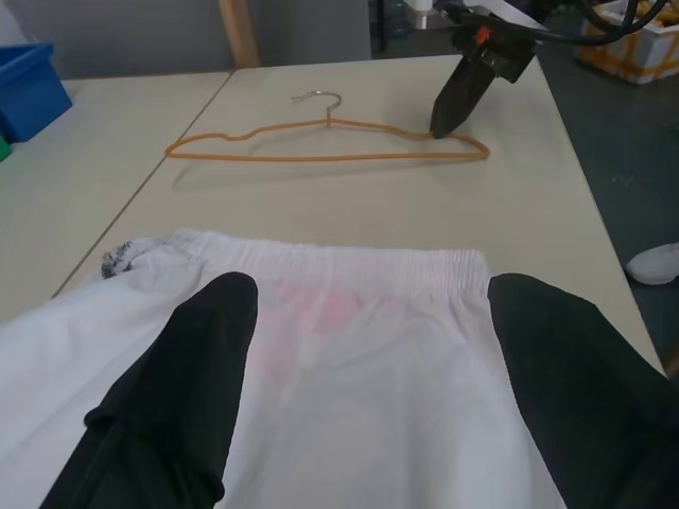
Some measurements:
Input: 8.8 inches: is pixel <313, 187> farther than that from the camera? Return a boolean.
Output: True
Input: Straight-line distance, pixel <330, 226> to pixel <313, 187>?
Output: About 5.6 centimeters.
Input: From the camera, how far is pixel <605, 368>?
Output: That's 6.4 centimeters.
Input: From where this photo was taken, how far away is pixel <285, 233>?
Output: Looks like 31.1 centimeters.
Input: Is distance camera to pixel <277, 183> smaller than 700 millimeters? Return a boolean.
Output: True
